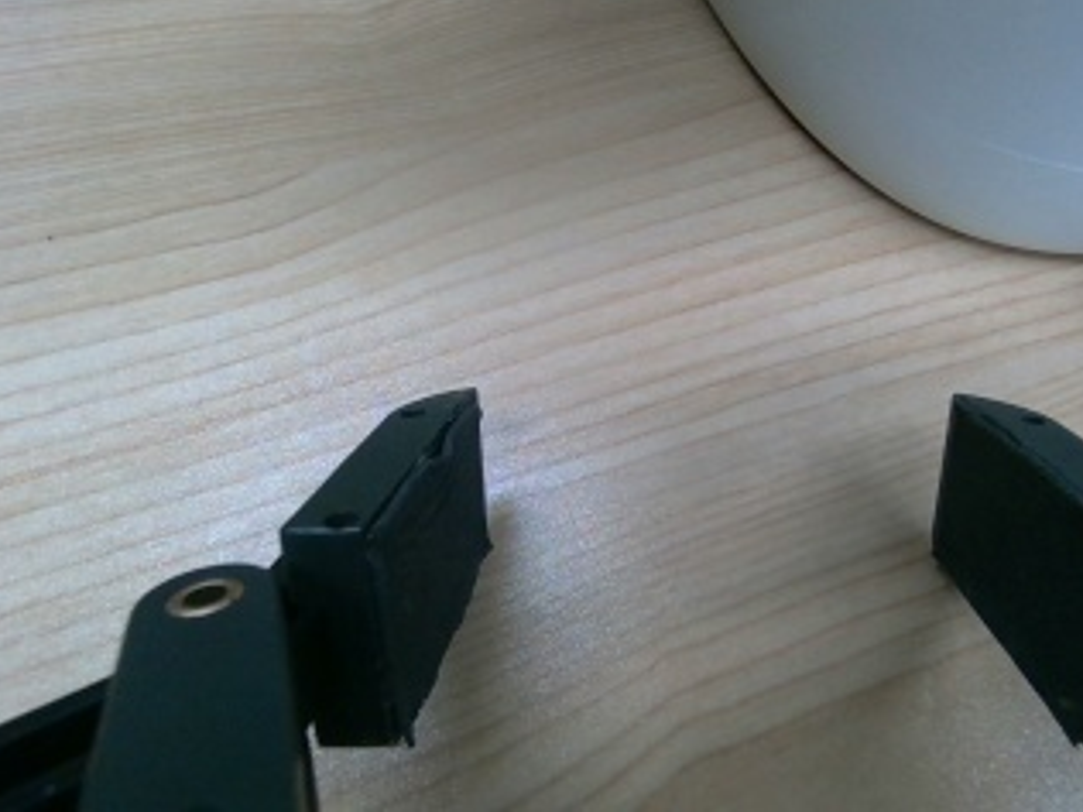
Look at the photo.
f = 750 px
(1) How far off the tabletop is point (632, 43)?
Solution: It's 0.0 cm up.
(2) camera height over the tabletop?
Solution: The camera is at 10.2 cm.
